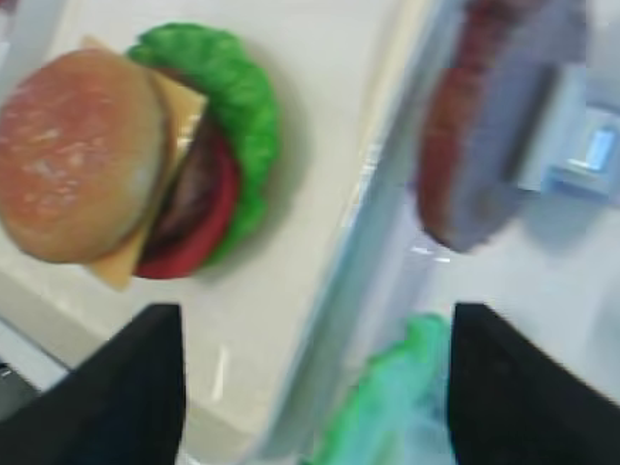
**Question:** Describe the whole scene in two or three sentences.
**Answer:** A burger with a bun, cheese, a patty, a red slice and a frilly green leaf lies in a pale, shallow tray on the left. To the right, outside the tray, are a blurry reddish-brown and grey object and a crumpled bright green item on a light surface. Two dark gripper fingers reach in from the bottom of the view.

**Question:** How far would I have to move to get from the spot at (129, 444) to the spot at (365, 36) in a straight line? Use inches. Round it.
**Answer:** 9 inches

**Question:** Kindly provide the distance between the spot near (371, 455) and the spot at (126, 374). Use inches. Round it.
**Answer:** 6 inches

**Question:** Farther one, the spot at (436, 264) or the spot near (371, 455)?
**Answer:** The spot at (436, 264)

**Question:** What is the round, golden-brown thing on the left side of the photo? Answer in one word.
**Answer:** Bun

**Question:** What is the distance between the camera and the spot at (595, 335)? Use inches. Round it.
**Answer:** 10 inches

